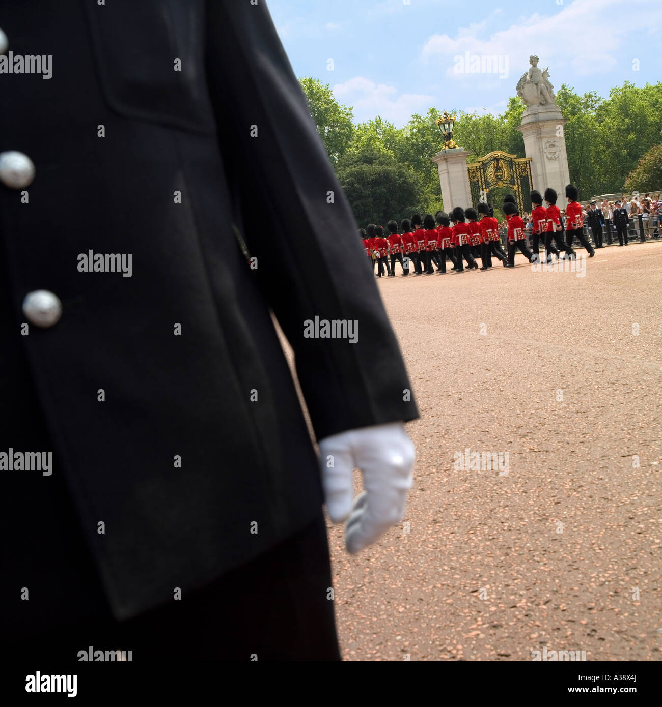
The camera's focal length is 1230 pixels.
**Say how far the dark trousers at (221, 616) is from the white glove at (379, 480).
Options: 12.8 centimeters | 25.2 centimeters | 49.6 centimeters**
25.2 centimeters

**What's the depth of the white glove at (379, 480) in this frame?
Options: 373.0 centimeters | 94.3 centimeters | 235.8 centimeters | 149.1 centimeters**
149.1 centimeters

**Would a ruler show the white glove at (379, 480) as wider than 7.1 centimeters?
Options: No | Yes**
Yes

